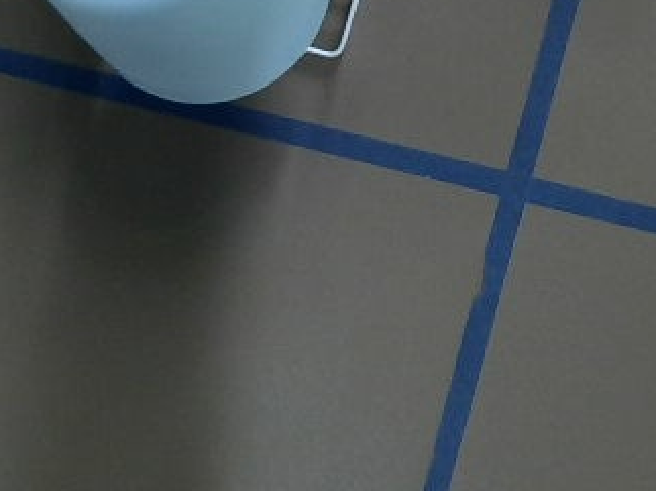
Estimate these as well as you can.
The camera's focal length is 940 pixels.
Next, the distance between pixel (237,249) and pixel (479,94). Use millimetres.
109 mm.
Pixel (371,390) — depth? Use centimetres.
37.1 cm.
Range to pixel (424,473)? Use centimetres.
37.5 cm.
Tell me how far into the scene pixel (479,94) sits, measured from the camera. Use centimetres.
35.4 cm.
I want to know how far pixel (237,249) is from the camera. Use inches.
14.2 in.
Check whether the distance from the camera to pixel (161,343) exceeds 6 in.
Yes.
